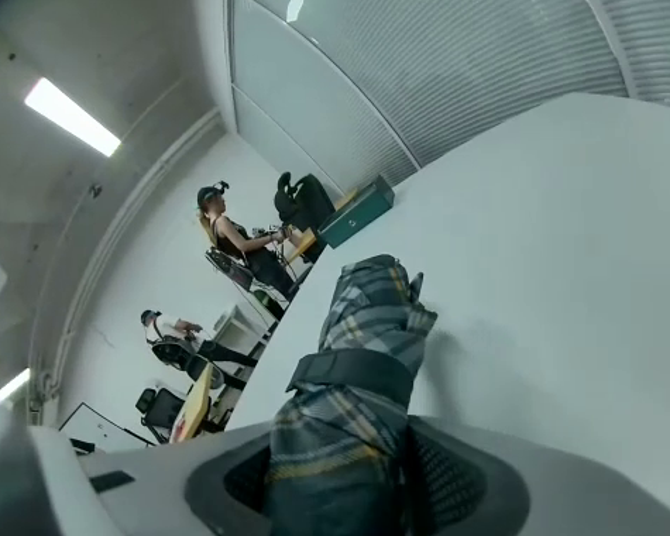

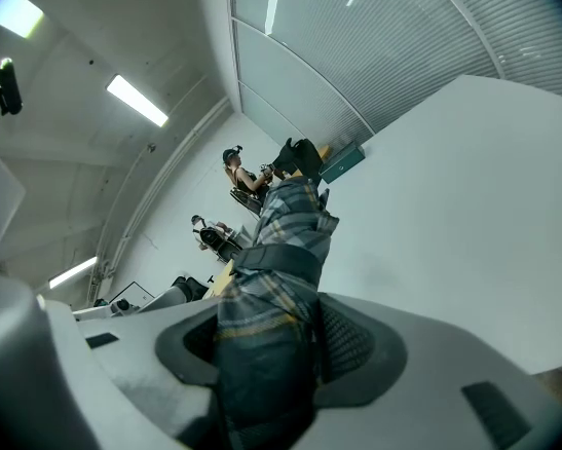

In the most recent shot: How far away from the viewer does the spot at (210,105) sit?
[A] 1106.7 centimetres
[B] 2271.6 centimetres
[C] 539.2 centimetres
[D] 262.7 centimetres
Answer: [D] 262.7 centimetres
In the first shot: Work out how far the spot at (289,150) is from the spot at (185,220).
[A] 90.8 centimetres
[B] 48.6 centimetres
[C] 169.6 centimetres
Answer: [C] 169.6 centimetres
